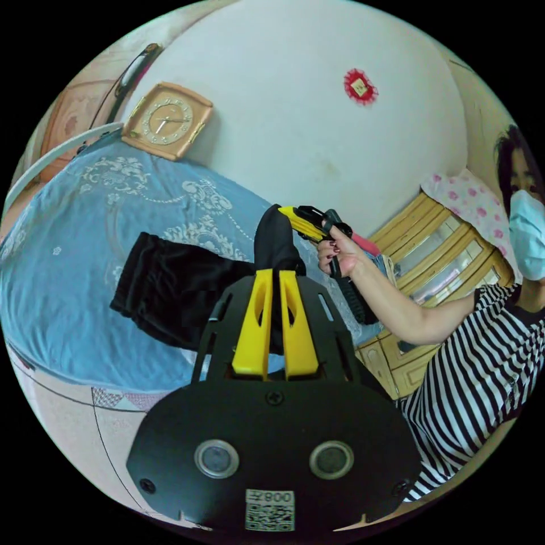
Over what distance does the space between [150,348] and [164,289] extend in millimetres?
141

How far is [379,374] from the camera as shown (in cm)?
177.2

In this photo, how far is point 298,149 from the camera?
100.4 centimetres

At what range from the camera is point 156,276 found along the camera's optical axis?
0.322 meters

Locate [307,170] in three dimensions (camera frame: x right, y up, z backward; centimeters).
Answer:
(27.1, 91.9, -118.0)

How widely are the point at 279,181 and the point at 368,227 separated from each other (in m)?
1.558

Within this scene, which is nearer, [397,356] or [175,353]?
[175,353]

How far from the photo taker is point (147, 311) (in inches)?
10.77

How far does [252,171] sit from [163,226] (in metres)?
0.930

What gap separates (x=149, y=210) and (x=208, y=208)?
0.997ft

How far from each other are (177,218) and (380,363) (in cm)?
272.2

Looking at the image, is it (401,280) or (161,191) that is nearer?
(161,191)

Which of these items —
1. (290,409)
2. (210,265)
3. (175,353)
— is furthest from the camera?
(210,265)

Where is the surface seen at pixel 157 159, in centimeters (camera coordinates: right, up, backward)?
(-69.0, 68.8, -61.5)

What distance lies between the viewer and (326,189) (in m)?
1.376

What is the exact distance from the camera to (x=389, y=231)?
1.975 m

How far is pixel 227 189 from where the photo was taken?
95.3cm

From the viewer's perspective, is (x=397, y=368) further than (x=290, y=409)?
Yes

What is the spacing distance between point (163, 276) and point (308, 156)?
134.1 centimetres

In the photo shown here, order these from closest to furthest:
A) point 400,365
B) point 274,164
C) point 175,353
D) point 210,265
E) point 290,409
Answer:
1. point 290,409
2. point 175,353
3. point 210,265
4. point 274,164
5. point 400,365

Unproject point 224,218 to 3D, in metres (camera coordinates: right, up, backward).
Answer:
(-0.260, 0.299, -0.751)

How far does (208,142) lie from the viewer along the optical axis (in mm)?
811

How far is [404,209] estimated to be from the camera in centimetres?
180.2
